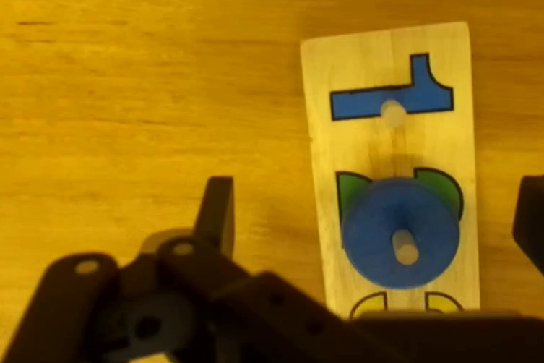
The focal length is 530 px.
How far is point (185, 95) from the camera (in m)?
0.190
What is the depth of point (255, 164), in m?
0.194
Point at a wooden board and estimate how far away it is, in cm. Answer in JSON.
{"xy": [325, 141], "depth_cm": 18.8}
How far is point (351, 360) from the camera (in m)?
0.074
